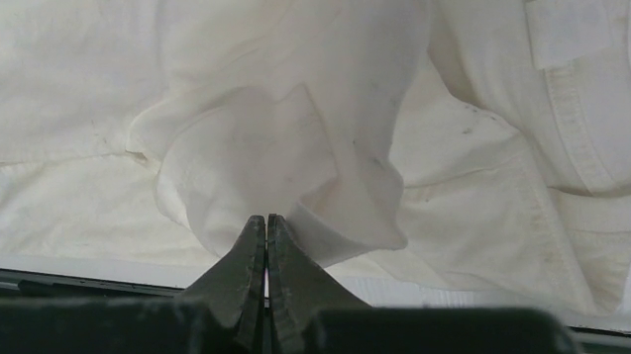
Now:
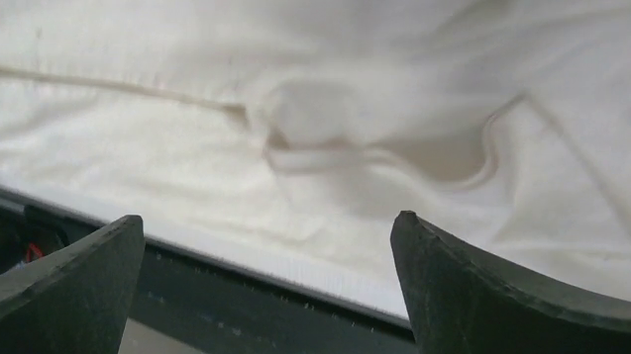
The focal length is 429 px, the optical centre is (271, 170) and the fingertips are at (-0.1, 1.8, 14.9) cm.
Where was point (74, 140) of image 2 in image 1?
[37, 208]
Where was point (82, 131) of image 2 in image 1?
[41, 198]
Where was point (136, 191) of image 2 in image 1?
[93, 240]
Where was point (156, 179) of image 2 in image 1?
[105, 225]
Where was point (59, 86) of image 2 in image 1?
[17, 164]
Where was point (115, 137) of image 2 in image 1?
[66, 197]
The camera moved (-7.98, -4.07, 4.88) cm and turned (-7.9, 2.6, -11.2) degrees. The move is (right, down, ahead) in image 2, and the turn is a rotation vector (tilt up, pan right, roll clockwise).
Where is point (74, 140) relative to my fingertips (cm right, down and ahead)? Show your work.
In image 1: (37, 208)
Lens distortion: small
Corrected for the turn = (37, 208) rotated by (7.9, -2.6, 11.2) degrees = (13, 100)
Parallax in x = 13 - 74 = -61 px
Pixels from centre = 13 - 271 = -258 px
Depth = (focal length * move right - pixels from centre * move ahead) / parallax = (429 * (-7.98) - (-258) * 4.88) / (-61) = (-3423.42 - (-1259.04)) / (-61) = -2164.38 / (-61) = 35.5 cm
Right of the camera = (x - centre x) * depth / focal length = (74 - 271) * 35.5 / 429 = -16.3 cm
Down from the camera = (y - centre y) * depth / focal length = (140 - 170) * 35.5 / 429 = -2.5 cm
From the fingertips = (right, down, depth) - fingertips = (-16.3, -2.5, 35.5) - (-0.1, 1.8, 14.9) = (-16.2, -4.3, 20.6) cm
Between the fingers? no
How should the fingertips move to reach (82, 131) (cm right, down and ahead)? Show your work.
In image 1: (41, 198)
Lens distortion: small
Corrected for the turn = (41, 198) rotated by (7.9, -2.6, 11.2) degrees = (18, 90)
Parallax in x = 18 - 82 = -64 px
Pixels from centre = 18 - 271 = -253 px
Depth = (focal length * move right - pixels from centre * move ahead) / parallax = (429 * (-7.98) - (-253) * 4.88) / (-64) = (-3423.42 - (-1234.64)) / (-64) = -2188.78 / (-64) = 34.2 cm
Right of the camera = (x - centre x) * depth / focal length = (82 - 271) * 34.2 / 429 = -15.1 cm
Down from the camera = (y - centre y) * depth / focal length = (131 - 170) * 34.2 / 429 = -3.1 cm
From the fingertips = (right, down, depth) - fingertips = (-15.1, -3.1, 34.2) - (-0.1, 1.8, 14.9) = (-15.0, -4.9, 19.3) cm
Between the fingers? no
